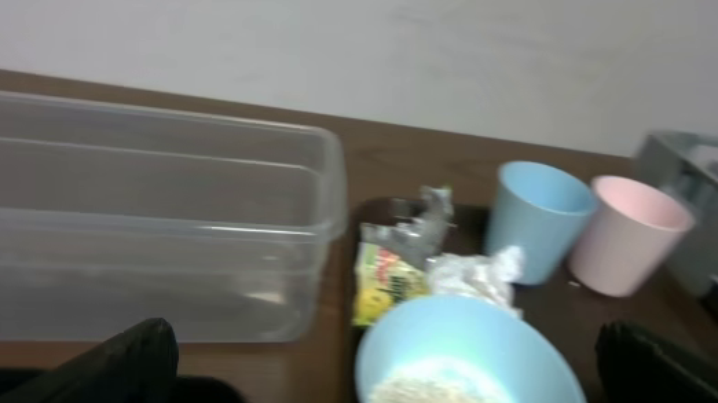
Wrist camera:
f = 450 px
Relative to the hand, does the pale pink cup at (640, 224) fall on the left or right?
Answer: Right!
Tell me the sideways distance I'd have to cover to line up with the white tissue at (477, 275).
Answer: That's 65mm to the right.
how far ahead of the gripper tips is the white tissue at (477, 275) along its axis
Answer: I'd say 200mm.
Determine the axial distance between the fingertips and the pale pink cup at (640, 224).
Answer: I'd say 214mm.
